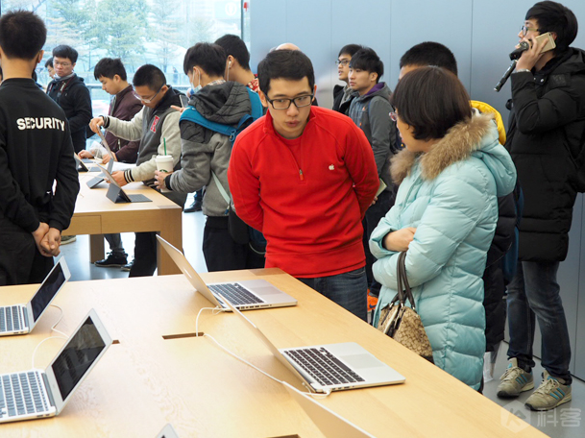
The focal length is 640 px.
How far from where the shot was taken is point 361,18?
5052mm

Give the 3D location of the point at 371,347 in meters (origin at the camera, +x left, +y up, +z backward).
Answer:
(-0.19, -0.31, -1.55)

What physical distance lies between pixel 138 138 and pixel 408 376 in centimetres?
355

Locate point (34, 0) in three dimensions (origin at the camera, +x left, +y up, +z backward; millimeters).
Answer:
(3198, 2705, -7830)

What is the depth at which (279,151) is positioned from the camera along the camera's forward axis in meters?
2.13

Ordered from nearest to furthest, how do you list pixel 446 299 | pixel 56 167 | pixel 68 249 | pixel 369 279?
pixel 446 299 → pixel 56 167 → pixel 369 279 → pixel 68 249

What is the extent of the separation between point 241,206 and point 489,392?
4.98 ft

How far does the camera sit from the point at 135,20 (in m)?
8.29

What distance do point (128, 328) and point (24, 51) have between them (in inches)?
49.8

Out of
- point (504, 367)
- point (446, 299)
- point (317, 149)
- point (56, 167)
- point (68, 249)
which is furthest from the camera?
point (68, 249)

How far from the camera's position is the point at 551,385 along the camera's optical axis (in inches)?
110

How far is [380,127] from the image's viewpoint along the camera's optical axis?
386cm

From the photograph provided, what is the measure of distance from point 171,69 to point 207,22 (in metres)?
0.80

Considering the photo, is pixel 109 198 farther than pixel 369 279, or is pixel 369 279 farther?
pixel 369 279

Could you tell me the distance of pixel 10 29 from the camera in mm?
2313

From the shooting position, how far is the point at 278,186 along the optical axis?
2.15 meters

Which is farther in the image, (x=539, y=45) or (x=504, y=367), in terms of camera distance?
(x=504, y=367)

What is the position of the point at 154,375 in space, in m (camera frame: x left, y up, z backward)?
(0.30, -0.34, -1.40)

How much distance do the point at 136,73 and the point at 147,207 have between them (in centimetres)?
86

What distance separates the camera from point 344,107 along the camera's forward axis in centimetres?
447

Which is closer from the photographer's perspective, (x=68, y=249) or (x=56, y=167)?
(x=56, y=167)

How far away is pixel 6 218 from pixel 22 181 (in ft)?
0.50

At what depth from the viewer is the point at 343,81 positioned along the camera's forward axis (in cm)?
537
